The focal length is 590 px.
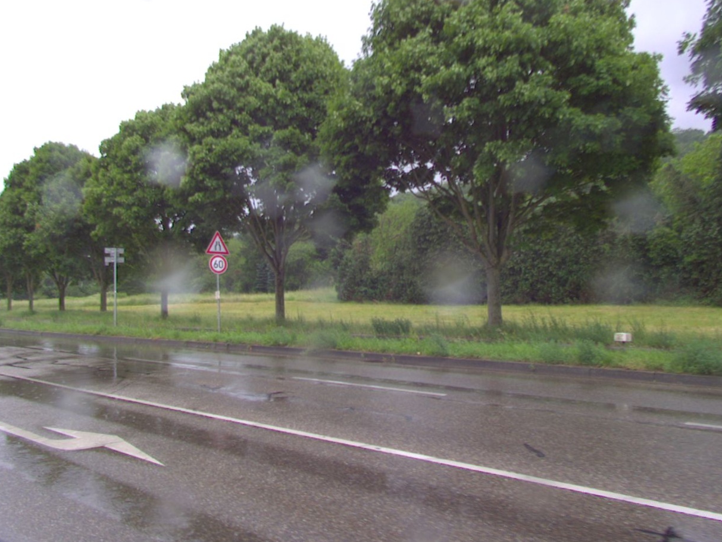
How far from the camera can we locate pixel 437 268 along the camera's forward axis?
5334 cm

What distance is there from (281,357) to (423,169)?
923 cm

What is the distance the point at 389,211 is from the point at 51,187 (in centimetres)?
2980

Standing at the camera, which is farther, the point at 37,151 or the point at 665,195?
the point at 37,151

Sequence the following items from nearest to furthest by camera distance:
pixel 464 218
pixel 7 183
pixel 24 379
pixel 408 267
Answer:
pixel 24 379, pixel 464 218, pixel 7 183, pixel 408 267

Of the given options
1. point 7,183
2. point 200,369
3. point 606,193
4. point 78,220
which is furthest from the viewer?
point 7,183

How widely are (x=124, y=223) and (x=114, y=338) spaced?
9.00m

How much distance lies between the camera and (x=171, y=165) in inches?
871

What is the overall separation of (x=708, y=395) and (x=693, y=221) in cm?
3929

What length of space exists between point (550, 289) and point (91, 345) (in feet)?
116

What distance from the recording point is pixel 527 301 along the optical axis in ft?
158

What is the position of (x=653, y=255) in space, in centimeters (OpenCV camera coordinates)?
(2062, -107, 4375)

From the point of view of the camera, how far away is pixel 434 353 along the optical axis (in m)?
12.9

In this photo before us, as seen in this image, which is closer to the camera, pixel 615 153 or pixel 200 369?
pixel 615 153

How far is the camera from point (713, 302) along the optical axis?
39.5m

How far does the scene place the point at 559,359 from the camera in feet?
36.8

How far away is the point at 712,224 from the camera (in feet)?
136

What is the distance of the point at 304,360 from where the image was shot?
14988mm

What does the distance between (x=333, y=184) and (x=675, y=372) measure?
13.8 metres

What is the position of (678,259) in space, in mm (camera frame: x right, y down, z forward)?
(21912, -778, 42909)

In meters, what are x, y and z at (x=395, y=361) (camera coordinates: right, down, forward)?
(0.74, 1.95, 13.19)

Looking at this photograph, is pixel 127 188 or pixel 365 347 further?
pixel 127 188

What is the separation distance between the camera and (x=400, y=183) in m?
20.6
